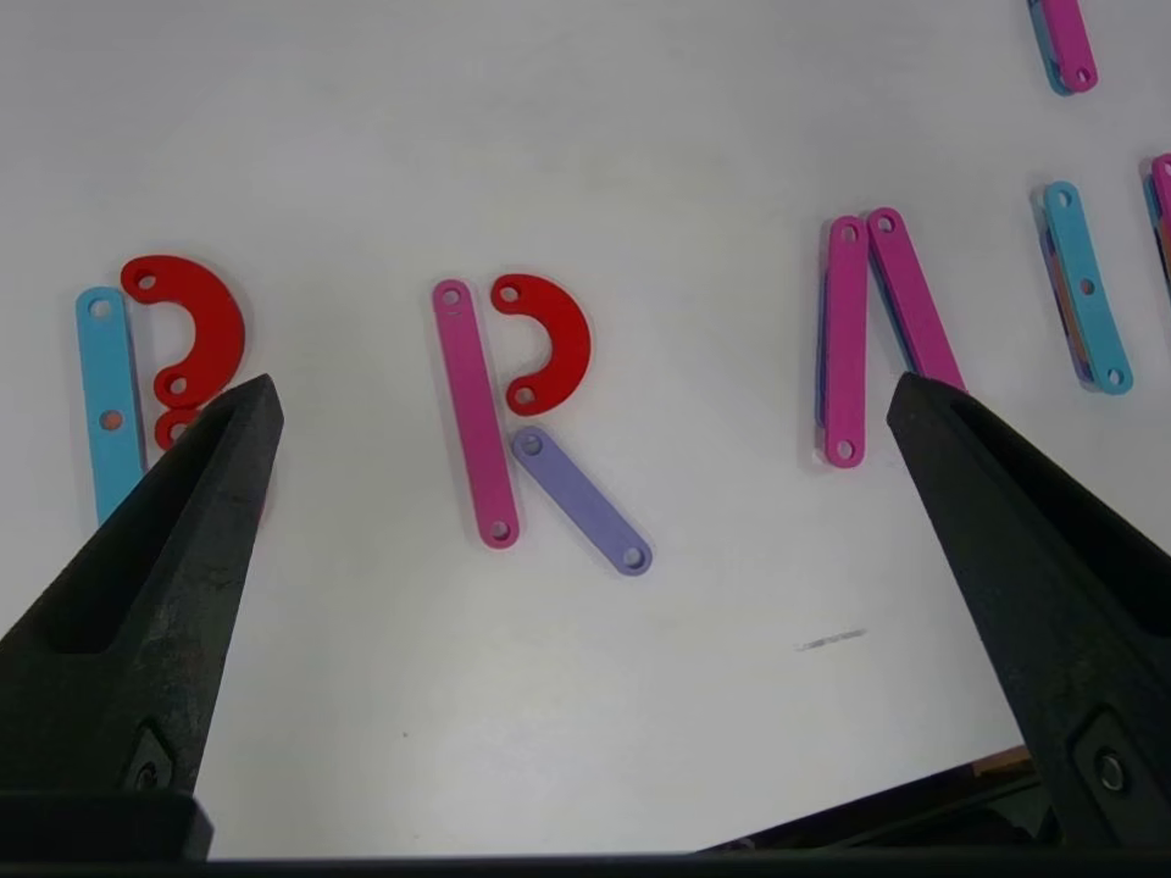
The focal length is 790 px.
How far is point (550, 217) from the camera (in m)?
0.394
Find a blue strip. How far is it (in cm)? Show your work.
Location: (1063, 199)
Endpoints: (1052, 184), (1113, 394)
Size in pixels = √((1113 - 1052)² + (394 - 184)²) = 219 px
Actual size ≈ 11.9 cm
Distance = focal length · actual size / size in pixels = 790 · 11.9 / 219 = 42.9 cm
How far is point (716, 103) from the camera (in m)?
0.417
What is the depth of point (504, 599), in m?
0.362
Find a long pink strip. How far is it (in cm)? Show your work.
Location: (847, 235)
Endpoints: (843, 467), (846, 217)
Size in pixels = √((846 - 843)² + (467 - 217)²) = 250 px
Actual size ≈ 13.1 cm
Distance = focal length · actual size / size in pixels = 790 · 13.1 / 250 = 41.4 cm
